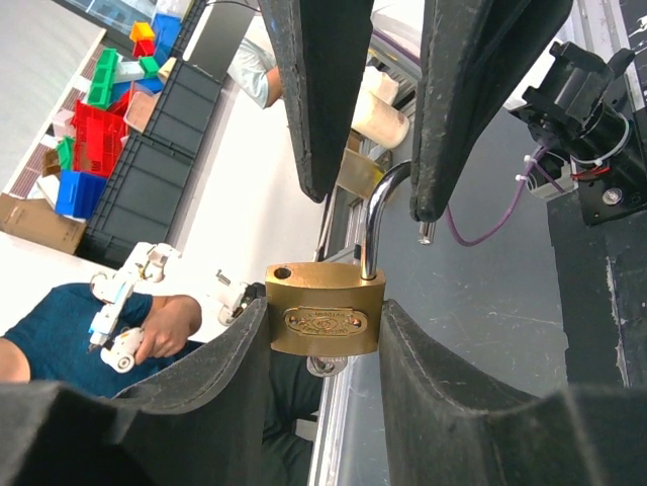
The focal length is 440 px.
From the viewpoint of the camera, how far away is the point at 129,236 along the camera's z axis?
2086mm

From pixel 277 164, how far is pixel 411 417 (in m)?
2.691

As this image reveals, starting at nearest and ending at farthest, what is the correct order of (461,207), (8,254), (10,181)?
(461,207) < (8,254) < (10,181)

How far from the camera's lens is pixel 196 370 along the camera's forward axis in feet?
0.274

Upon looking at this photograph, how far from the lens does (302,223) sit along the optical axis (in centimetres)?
267.3

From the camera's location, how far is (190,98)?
8.186 ft

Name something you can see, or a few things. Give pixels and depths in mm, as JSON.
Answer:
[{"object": "steel shackle", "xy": [376, 217], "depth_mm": 128}, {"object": "brass padlock", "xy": [326, 305], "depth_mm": 137}]

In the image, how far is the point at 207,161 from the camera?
244.8 cm

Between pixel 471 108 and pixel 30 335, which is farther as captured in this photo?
pixel 30 335

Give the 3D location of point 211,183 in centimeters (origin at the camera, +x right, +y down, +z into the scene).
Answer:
(-61.3, -32.4, 242.3)

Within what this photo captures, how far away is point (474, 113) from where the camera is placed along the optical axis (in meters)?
0.115

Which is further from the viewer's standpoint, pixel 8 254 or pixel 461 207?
pixel 8 254

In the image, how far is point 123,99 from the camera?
7.739 ft

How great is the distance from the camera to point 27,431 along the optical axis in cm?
3.2

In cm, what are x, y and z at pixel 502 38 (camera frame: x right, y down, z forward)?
(4.7, -5.3, 11.3)

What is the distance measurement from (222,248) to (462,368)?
2.325 m

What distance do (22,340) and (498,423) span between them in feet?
3.608

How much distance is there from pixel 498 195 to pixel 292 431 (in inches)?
26.17
